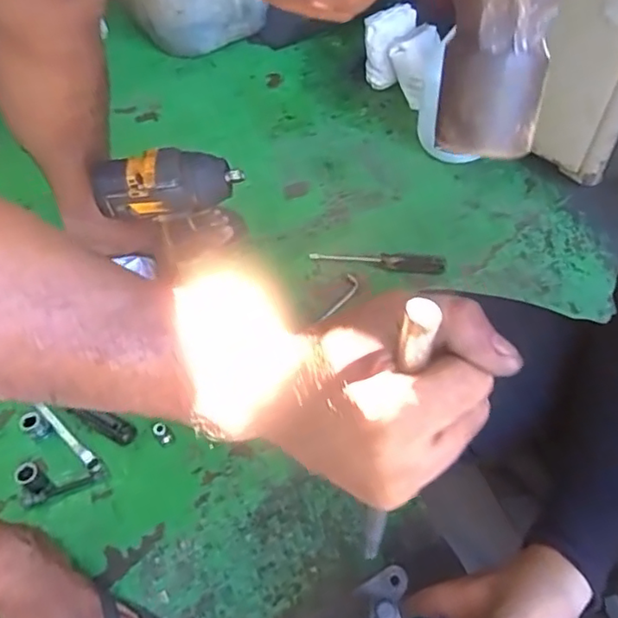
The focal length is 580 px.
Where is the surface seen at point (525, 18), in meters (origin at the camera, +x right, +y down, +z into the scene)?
(0.056, -0.075, 0.138)

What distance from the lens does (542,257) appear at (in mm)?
991

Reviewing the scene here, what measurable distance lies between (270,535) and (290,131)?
0.786 metres

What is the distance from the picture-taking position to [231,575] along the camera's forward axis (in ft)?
2.455

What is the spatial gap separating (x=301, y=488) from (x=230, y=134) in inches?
28.88

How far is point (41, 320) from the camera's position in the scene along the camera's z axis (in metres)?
0.252

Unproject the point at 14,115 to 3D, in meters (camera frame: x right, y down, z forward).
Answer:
(-0.334, -0.227, 0.700)

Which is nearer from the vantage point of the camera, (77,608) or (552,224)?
(77,608)

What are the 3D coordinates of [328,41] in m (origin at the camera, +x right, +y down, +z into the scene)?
(0.056, -0.684, 1.428)

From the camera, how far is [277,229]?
1.021 m

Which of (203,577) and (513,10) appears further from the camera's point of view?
(203,577)

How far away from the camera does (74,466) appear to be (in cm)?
82.2

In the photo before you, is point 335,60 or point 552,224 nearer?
point 552,224

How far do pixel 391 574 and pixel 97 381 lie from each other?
0.253m

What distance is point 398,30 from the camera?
1.197 m

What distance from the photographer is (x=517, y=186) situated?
107.7cm

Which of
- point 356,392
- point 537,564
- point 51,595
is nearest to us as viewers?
point 356,392

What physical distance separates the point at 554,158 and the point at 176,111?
78.5 centimetres

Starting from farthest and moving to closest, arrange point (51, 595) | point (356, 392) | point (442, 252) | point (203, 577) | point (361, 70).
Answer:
point (361, 70) → point (442, 252) → point (203, 577) → point (51, 595) → point (356, 392)

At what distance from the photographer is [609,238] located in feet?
3.297

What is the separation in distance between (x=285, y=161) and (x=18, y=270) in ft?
3.028

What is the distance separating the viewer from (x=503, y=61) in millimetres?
143

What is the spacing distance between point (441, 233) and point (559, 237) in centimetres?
22.5
